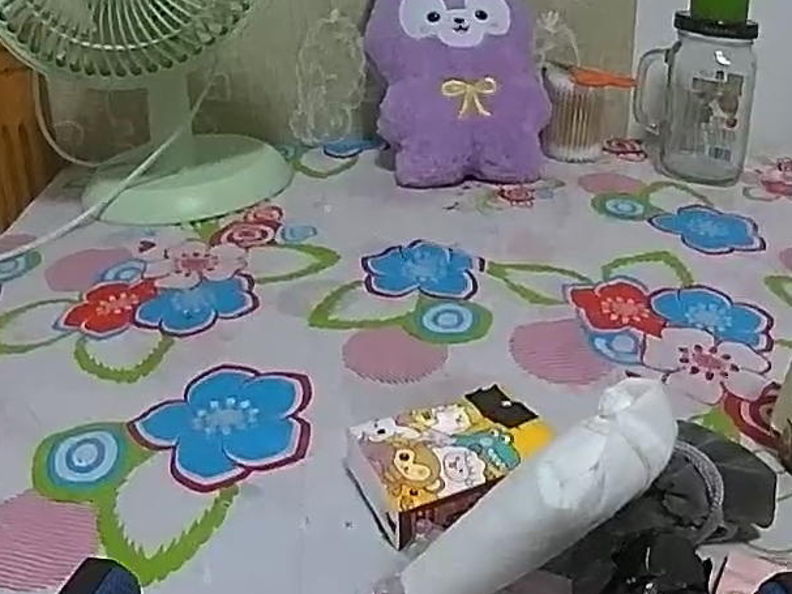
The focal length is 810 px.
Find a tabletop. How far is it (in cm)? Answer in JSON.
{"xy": [223, 555], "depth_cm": 28.3}
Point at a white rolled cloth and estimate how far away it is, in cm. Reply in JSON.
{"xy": [544, 503], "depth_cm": 20.2}
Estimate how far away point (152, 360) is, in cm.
39.9
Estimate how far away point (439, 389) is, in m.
0.38
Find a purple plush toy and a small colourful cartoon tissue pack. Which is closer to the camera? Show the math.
Purple plush toy: pixel (459, 68), depth ≈ 59.9 cm
Small colourful cartoon tissue pack: pixel (445, 460), depth ≈ 29.5 cm
Comparison: 29.5 < 59.9
Answer: small colourful cartoon tissue pack
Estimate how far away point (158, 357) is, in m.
0.40
